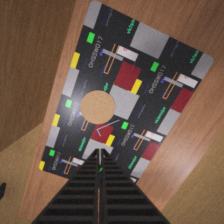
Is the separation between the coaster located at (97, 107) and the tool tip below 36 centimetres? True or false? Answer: True.
